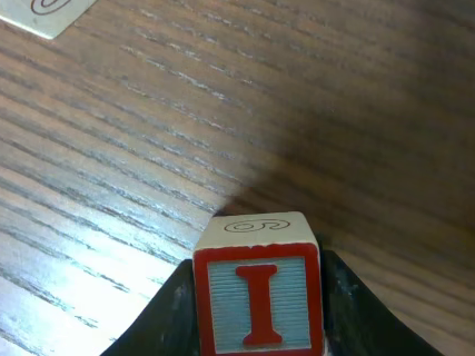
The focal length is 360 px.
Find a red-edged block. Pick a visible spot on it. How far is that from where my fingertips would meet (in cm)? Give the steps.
Where the fingertips would meet: at (248, 286), depth ≈ 9.5 cm
Red-edged block: at (256, 255), depth ≈ 8.2 cm
Ahead = object depth - fingertip depth = 8.2 - 9.5 = -1.3 cm
Right of the fingertips ≈ 0.2 cm
Down from the fingertips ≈ -1.2 cm
Total distance = sqrt(ahead^2 + right^2 + down^2) = sqrt((-1.3)^2 + 0.2^2 + (-1.2)^2) = 1.8 cm
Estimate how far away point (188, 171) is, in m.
0.113
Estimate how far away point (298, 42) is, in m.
0.110
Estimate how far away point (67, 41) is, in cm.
11.1
